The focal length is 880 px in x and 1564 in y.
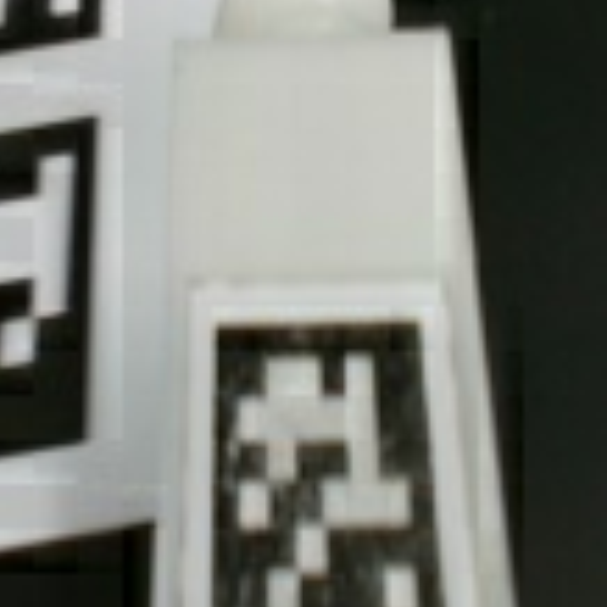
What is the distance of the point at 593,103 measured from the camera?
18.5 cm

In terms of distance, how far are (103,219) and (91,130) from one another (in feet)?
0.049

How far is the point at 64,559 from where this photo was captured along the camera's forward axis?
0.507ft

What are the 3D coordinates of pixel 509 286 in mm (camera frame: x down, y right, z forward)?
(-2, 39, 170)

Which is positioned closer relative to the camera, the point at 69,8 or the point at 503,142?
the point at 503,142

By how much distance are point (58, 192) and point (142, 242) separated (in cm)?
2.1

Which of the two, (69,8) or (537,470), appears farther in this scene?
(69,8)

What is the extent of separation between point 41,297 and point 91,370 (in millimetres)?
16

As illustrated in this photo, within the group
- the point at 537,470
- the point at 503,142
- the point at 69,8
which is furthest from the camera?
the point at 69,8

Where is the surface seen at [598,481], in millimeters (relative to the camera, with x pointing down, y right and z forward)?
(17, 51, 155)

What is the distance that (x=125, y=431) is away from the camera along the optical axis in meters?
0.163

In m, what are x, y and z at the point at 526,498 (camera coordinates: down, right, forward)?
(0.019, 0.039, 0.155)

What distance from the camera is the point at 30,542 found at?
0.511ft

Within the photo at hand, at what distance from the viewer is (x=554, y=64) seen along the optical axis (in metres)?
0.189

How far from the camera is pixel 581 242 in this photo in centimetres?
17.3

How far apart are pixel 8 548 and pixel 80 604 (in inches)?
0.61

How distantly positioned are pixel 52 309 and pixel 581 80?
0.112 meters

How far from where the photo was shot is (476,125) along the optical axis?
0.604ft

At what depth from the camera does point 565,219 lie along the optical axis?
17.5 cm

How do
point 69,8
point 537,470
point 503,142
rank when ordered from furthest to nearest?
point 69,8
point 503,142
point 537,470

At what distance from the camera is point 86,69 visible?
19.5 centimetres

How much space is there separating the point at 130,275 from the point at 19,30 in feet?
0.170
